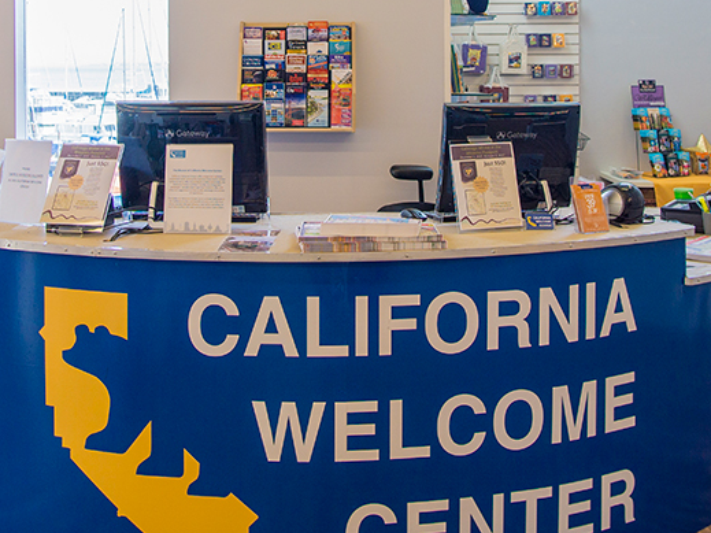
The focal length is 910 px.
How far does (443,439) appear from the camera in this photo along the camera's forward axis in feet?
7.73

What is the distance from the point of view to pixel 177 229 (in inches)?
106

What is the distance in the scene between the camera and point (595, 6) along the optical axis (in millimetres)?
6986

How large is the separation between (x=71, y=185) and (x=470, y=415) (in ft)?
4.37

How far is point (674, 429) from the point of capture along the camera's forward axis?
2639 mm

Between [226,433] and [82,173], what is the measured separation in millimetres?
932

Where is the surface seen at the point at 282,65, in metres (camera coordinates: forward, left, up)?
(4.75, 0.38, 1.06)

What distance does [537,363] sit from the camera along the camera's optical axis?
2.39 m

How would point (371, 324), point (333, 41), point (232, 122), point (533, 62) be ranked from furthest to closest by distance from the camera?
1. point (533, 62)
2. point (333, 41)
3. point (232, 122)
4. point (371, 324)

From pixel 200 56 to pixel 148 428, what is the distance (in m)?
2.88

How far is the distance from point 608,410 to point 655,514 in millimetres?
404

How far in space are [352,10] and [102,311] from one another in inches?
112

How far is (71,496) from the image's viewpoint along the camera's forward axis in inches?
97.2

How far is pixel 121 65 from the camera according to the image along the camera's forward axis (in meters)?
5.18

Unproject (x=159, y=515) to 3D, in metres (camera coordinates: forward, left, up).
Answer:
(2.39, 0.51, -0.65)

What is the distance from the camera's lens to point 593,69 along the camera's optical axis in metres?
7.03

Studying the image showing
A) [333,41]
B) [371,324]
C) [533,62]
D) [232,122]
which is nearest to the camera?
[371,324]

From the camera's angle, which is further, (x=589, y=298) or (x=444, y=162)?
(x=444, y=162)

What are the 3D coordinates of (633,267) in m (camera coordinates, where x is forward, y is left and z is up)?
(2.51, -0.78, 0.00)

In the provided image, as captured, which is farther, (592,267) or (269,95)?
(269,95)

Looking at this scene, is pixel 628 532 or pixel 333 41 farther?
pixel 333 41

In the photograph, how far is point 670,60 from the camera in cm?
706

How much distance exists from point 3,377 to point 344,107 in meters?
2.64
